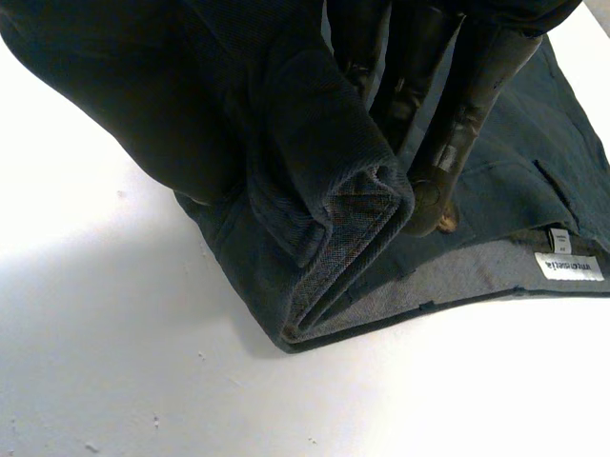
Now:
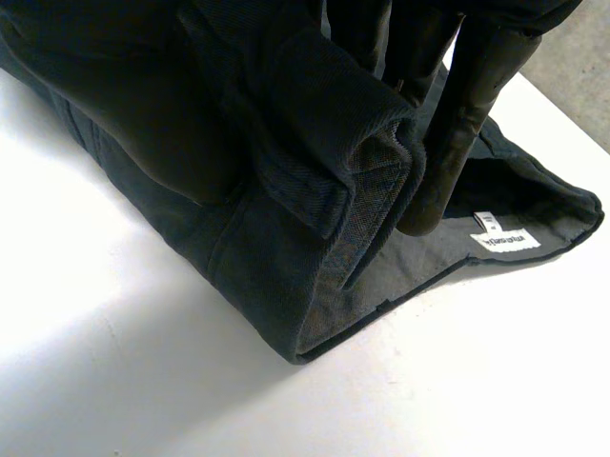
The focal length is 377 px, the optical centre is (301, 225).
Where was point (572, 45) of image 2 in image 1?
out of view
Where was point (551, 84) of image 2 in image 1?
out of view
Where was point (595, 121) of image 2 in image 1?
out of view
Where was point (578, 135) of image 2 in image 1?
out of view
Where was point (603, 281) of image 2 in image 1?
out of view
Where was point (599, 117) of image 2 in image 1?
out of view
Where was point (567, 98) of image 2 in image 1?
out of view
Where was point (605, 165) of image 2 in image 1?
out of view
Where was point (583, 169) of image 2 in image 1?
out of view
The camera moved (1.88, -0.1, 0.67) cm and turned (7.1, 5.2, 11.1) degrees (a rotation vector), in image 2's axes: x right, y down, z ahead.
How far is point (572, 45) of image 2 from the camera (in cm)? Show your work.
Match in image 1: out of view, so can't triangulate
Depth by eye ≈ 57.0 cm
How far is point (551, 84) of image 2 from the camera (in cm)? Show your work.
Match in image 1: out of view, so can't triangulate
Depth by eye ≈ 60.1 cm
